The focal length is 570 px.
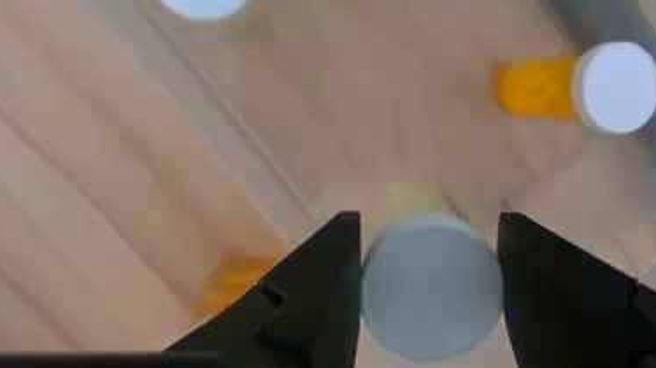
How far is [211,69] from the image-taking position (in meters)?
0.22

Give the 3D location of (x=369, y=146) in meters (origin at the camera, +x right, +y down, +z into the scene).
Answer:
(0.017, -0.015, 0.221)

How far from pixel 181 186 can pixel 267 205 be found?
3.3 centimetres

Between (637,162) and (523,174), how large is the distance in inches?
2.07

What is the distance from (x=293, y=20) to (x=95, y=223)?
0.10 metres

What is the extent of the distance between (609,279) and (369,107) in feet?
0.50

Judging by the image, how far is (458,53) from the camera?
0.22m

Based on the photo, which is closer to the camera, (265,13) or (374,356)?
(265,13)

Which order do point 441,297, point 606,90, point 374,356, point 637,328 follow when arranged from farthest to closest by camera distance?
1. point 374,356
2. point 606,90
3. point 441,297
4. point 637,328

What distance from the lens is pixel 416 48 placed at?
8.54 inches

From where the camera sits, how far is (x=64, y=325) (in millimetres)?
225

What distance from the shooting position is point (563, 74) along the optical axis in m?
0.18

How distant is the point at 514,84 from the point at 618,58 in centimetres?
5.0

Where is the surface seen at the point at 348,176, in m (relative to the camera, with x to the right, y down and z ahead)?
(0.008, -0.003, 0.223)

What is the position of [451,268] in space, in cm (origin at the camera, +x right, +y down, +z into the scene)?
(2.3, 1.5, 10.3)

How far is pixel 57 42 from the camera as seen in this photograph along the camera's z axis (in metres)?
0.21

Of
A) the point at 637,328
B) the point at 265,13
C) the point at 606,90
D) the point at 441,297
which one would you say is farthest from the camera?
the point at 265,13

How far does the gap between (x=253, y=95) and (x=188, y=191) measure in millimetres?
45

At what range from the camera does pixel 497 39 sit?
0.22 metres

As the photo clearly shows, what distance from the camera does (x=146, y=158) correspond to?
0.721 ft

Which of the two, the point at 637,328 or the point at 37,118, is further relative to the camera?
the point at 37,118

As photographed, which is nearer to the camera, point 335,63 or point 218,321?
point 218,321

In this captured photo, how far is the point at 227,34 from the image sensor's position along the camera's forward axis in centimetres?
20.9
